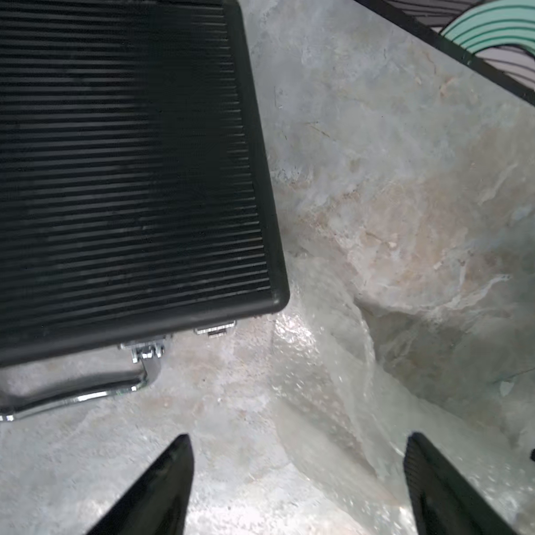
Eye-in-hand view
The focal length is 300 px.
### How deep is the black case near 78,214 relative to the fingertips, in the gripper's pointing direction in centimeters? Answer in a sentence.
The forward distance from the fingertips along the approach axis to the black case near 78,214 is 10.9 cm.

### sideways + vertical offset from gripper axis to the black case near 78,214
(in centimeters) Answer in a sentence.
The in-plane displacement between the gripper axis and the black case near 78,214 amounts to 13.0 cm to the left and 3.7 cm up.

